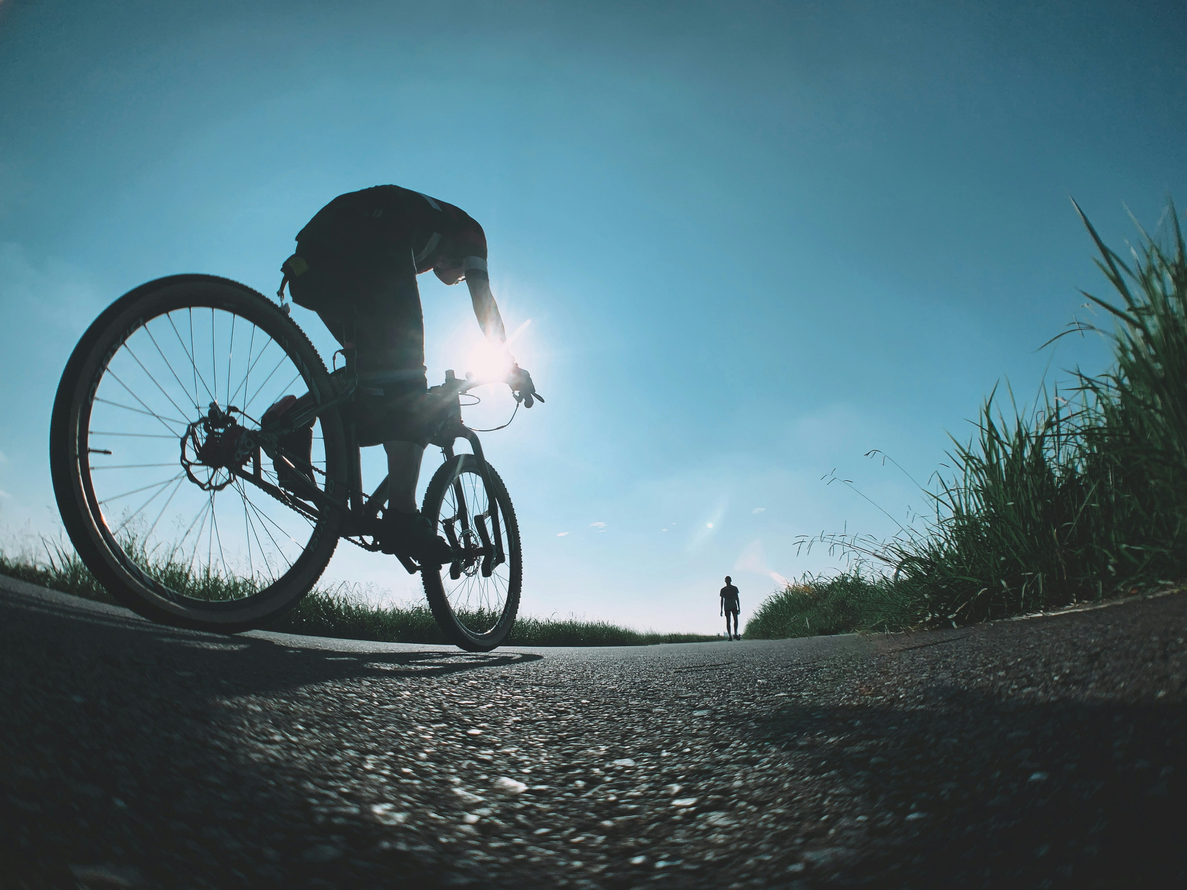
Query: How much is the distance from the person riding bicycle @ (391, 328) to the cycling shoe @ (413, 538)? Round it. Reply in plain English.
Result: It comes to 0.7 metres.
